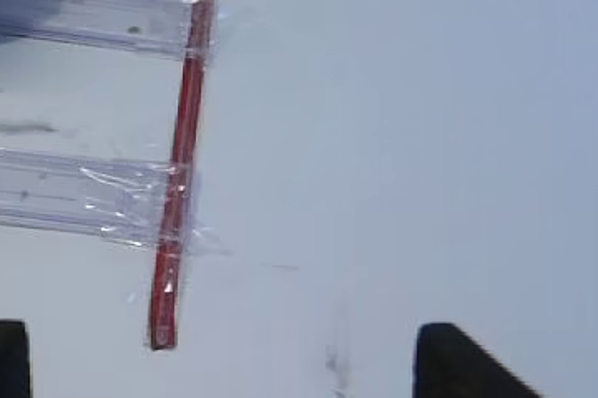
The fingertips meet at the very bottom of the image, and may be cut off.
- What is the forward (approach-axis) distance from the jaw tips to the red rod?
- 21.5cm
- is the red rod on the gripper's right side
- no
